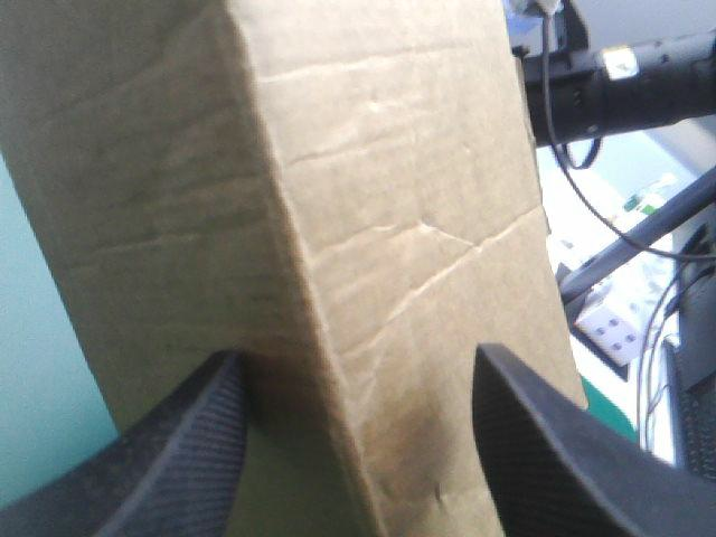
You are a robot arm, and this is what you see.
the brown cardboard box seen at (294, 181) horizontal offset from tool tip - Left by 0.012m.
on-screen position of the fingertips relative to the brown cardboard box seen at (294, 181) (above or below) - Below.
